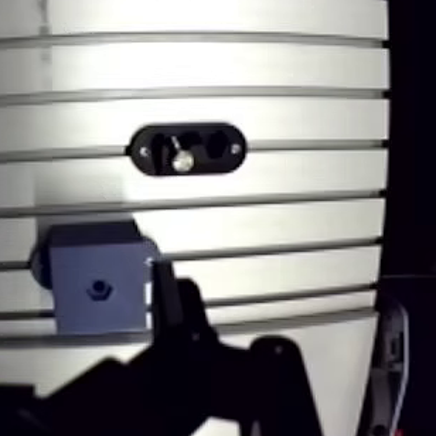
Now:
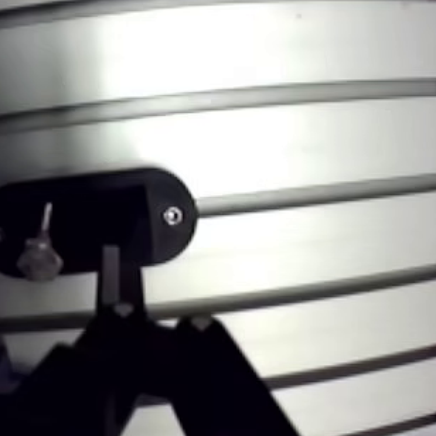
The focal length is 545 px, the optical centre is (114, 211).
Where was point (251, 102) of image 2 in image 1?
[276, 94]
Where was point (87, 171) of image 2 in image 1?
[192, 122]
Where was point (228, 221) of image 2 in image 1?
[261, 155]
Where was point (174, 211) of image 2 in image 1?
[236, 146]
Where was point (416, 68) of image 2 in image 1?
[363, 83]
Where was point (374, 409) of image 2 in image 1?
[333, 274]
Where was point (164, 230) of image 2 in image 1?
[229, 155]
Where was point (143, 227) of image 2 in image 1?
[222, 152]
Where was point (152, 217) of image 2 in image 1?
[224, 149]
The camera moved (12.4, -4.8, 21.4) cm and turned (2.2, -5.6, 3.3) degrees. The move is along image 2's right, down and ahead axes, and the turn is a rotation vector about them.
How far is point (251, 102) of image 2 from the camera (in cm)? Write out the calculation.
Same point in image 1: (276, 94)
Lens distortion: too large to triangulate
Estimated depth ~ 25.0 cm
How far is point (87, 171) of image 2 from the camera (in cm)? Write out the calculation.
Same point in image 1: (192, 122)
Lens distortion: small
With the camera's turn undone = (192, 122) rotated by (-2.2, 5.6, -3.3) degrees = (242, 136)
Shift in x = 242 - 87 = 155 px
Pixels from centre = 242 - 114 = 128 px
Depth = (focal length * move right - pixels from centre * move ahead) / shift = (545 * 12.4 - 128 * 21.4) / 155 = (6758 - 2739.2) / 155 = 4018.8 / 155 = 25.9 cm
